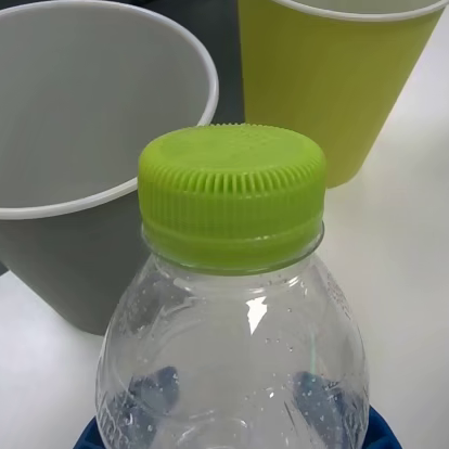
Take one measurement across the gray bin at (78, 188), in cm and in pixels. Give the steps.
Actual size ≈ 28.2 cm
Edge pixels: (99, 1), (99, 333)
Size in pixels = 333 - 1 = 332 px
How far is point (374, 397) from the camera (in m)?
0.396
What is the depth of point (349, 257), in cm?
47.8
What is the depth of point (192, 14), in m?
2.080
